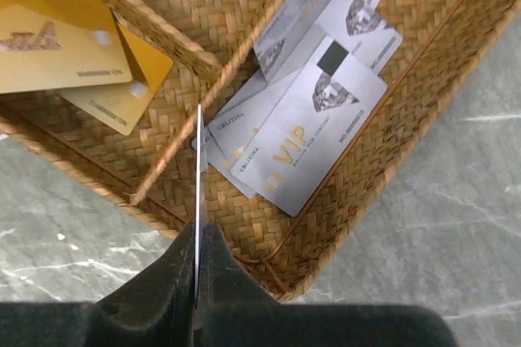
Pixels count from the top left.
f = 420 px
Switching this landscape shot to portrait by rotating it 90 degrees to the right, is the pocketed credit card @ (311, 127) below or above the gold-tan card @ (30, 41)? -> below
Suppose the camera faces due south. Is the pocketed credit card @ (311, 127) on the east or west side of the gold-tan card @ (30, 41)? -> west
